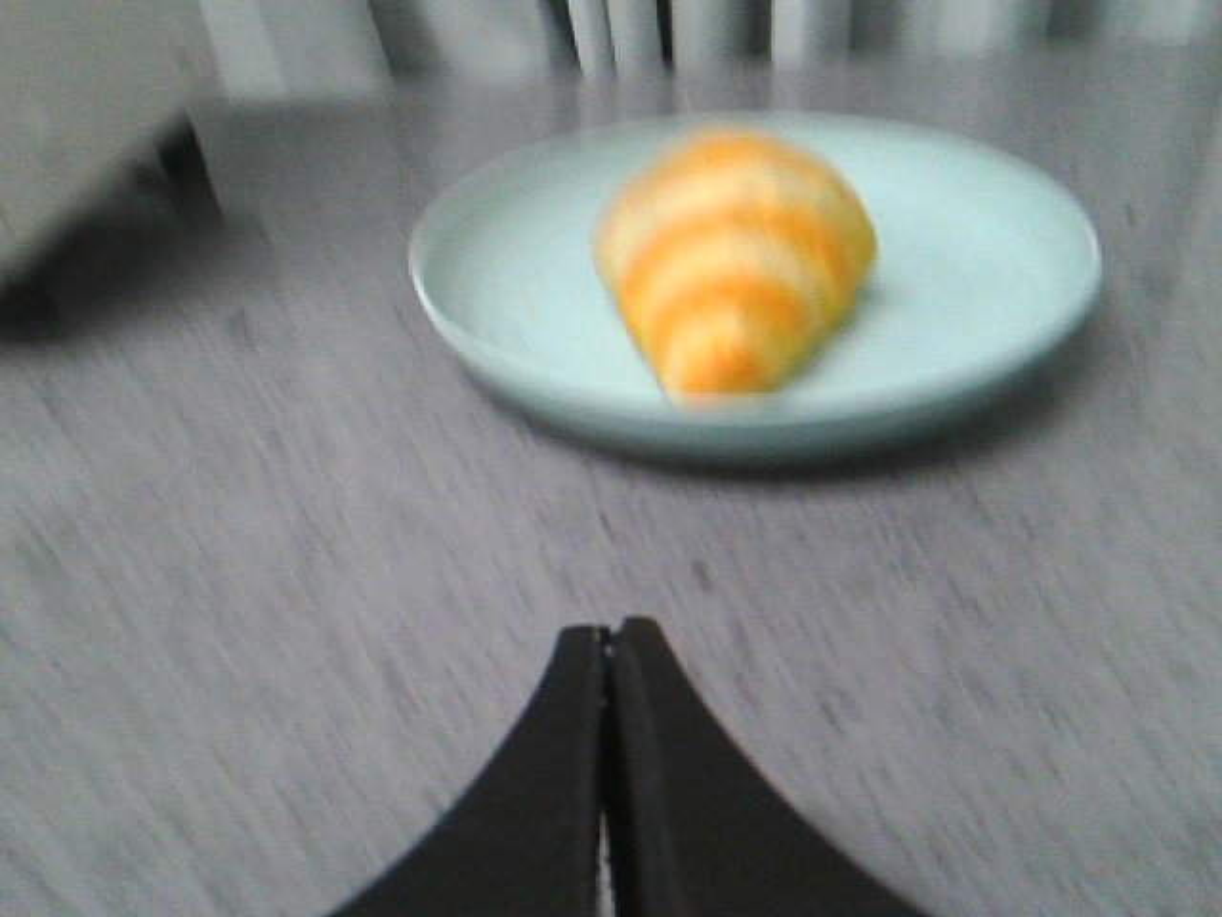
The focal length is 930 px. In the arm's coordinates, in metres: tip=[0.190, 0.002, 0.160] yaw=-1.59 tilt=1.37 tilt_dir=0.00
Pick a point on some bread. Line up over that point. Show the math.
Bread: pixel (736, 255)
Going straight down, the gripper lands: below the image
Error right in the image ~ 0.035 m
Error up in the image ~ 0.157 m
Image right, in the arm's axes = (cos(yaw), sin(yaw)) = (cos(-1.59), sin(-1.59)) = (-0.019, -1.000)
Image up, in the arm's axes = (-sin(yaw), cos(yaw)) = (1.000, -0.019)
Move = error right * image right + error up * image up = 0.035 * (-0.019, -1.000) + 0.157 * (1.000, -0.019) = (0.156, -0.038) m
Goal = tip + move = (0.190, 0.002) + (0.156, -0.038) = (0.346, -0.036) m
Distance to move = sqrt(0.156**2 + (-0.038)**2) = 0.161 m
Already lined up (within 0.02 m)? 0.161 >= 0.02, so no
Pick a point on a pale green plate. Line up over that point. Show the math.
Pale green plate: pixel (974, 344)
Going straight down, the gripper lands: below the image
Error right in the image ~ 0.102 m
Error up in the image ~ 0.158 m
Image right, in the arm's axes = (cos(yaw), sin(yaw)) = (cos(-1.59), sin(-1.59)) = (-0.019, -1.000)
Image up, in the arm's axes = (-sin(yaw), cos(yaw)) = (1.000, -0.019)
Move = error right * image right + error up * image up = 0.102 * (-0.019, -1.000) + 0.158 * (1.000, -0.019) = (0.156, -0.105) m
Goal = tip + move = (0.190, 0.002) + (0.156, -0.105) = (0.346, -0.103) m
Distance to move = sqrt(0.156**2 + (-0.105)**2) = 0.188 m
Already lined up (within 0.02 m)? 0.188 >= 0.02, so no
